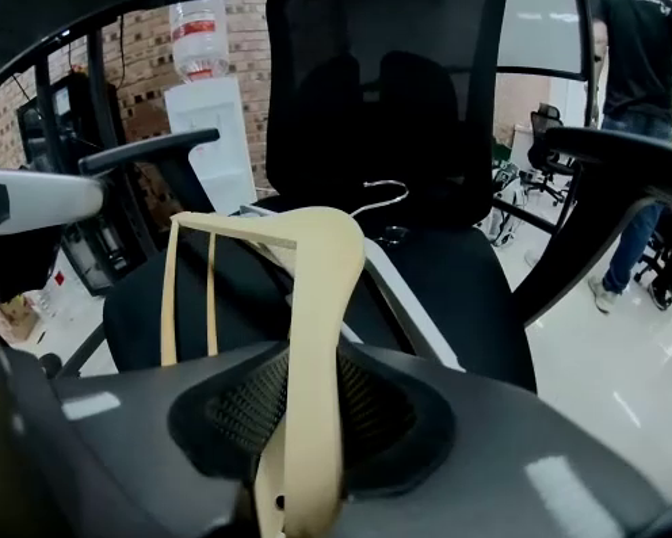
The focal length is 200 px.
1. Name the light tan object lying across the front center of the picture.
It is a clothes hanger.
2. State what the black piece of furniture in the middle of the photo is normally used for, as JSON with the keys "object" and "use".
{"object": "office chair", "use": "sitting on"}
3. I'd like to know which is nearer the camera: pixel 339,317 or the backrest at 382,80. Reply in plain English.
The nearer one is pixel 339,317.
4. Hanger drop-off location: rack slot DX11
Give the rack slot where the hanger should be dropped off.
Rack slot DX11
5. Now determine: pixel 491,250 or pixel 170,107, which is farther from the camera? Reply in plain English.
Farther: pixel 170,107
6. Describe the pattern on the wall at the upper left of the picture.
Brick pattern
7. Is pixel 393,273 further back in the scene than pixel 225,194? (Y/N)
N
